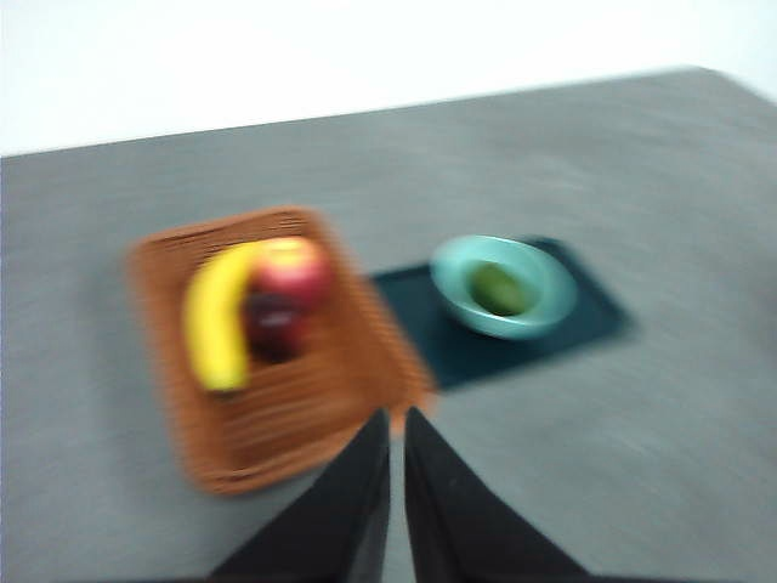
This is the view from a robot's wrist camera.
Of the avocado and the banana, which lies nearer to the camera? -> banana
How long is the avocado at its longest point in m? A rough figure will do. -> 0.07
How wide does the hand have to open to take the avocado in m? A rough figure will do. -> 0.04
